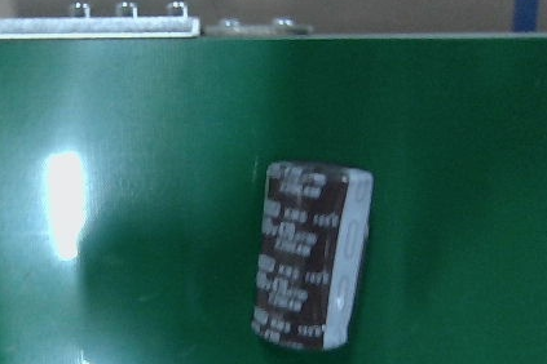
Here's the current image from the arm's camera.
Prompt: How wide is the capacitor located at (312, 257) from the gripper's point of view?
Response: 3.3 cm

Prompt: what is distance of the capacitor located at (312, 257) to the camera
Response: 18.6 cm

